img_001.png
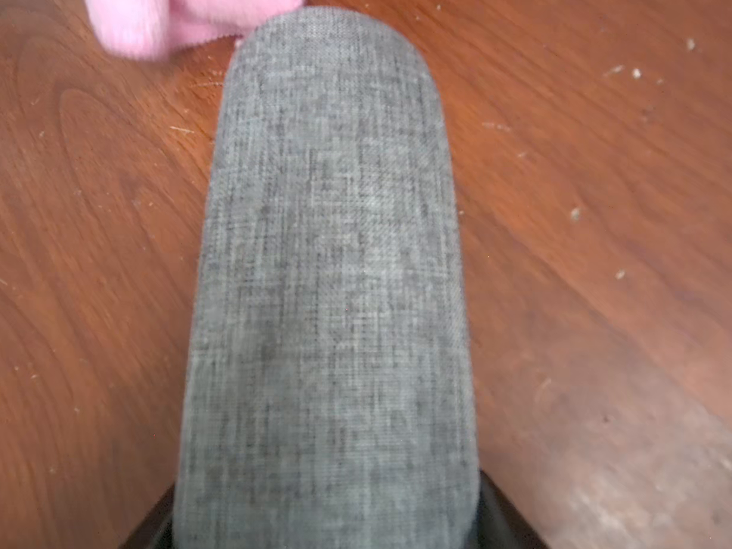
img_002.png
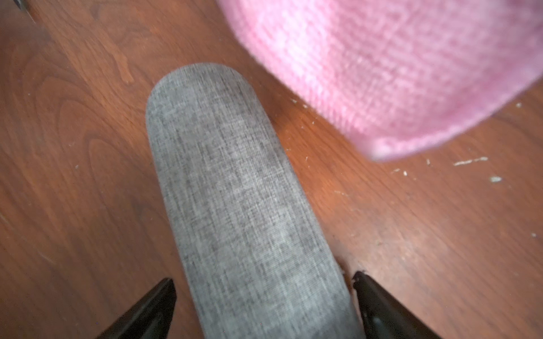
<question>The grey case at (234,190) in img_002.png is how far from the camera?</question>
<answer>I'd estimate 8.3 cm.</answer>
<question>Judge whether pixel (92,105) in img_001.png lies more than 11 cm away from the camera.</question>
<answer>Yes</answer>
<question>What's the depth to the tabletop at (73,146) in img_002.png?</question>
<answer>13.1 cm from the camera.</answer>
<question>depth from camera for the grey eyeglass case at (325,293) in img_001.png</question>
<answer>8.1 cm, roughly.</answer>
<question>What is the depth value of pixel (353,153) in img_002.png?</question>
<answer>The camera is 11.6 cm from pixel (353,153) in img_002.png.</answer>
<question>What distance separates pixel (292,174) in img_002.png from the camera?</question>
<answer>About 9.5 cm.</answer>
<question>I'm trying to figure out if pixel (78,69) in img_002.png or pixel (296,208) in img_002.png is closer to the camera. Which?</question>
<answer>Pixel (296,208) in img_002.png is the nearer one.</answer>
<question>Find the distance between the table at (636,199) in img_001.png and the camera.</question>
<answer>10.9 cm, roughly.</answer>
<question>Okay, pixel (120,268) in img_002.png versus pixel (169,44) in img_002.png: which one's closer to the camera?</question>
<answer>That would be pixel (120,268) in img_002.png.</answer>
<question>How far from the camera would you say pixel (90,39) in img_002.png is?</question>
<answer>Depth: 14.6 cm.</answer>
